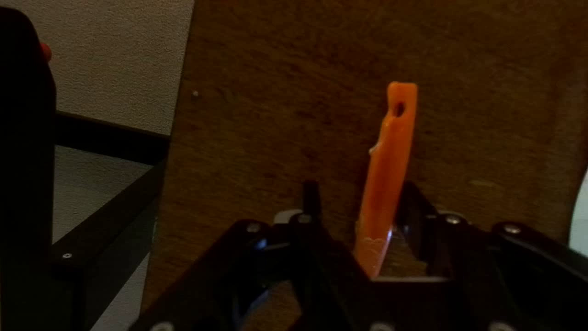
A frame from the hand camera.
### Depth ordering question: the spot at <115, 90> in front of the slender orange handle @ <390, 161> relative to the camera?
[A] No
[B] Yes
A

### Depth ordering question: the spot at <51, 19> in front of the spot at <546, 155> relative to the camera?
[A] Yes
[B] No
B

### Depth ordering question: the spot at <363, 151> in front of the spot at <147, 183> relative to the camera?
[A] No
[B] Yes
B

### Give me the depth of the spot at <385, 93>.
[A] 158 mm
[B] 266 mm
A

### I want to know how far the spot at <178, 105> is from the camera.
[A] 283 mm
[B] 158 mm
B

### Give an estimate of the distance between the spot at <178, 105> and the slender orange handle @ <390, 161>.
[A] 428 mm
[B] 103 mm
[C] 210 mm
B

